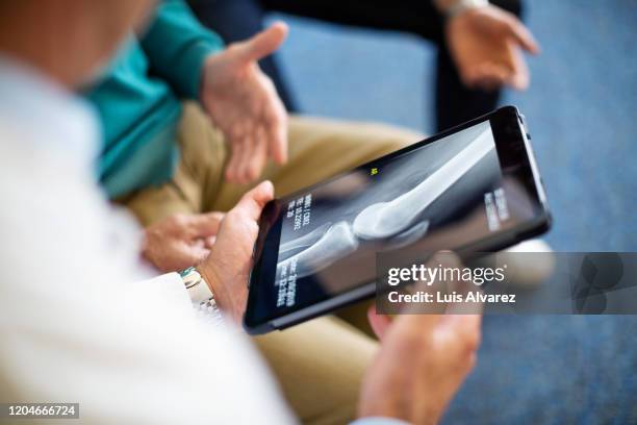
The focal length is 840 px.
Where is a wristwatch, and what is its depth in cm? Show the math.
Location: (199, 290)
Opposite edges: (184, 270), (219, 315)
Size in the image = √((219 - 184)² + (315 - 270)²) = 57 px
True size ≈ 4.4 cm
Distance from the camera = focal length × true size / size in the image = 840 × 4.4 / 57 = 64.8 cm
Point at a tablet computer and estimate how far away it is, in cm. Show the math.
Location: (396, 217)
Opposite edges: (250, 283), (533, 156)
Size in the image = √((533 - 250)² + (283 - 156)²) = 310 px
True size ≈ 22.3 cm
Distance from the camera = focal length × true size / size in the image = 840 × 22.3 / 310 = 60.4 cm
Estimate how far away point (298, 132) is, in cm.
83.3
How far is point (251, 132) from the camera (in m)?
0.804
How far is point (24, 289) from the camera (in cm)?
46.7
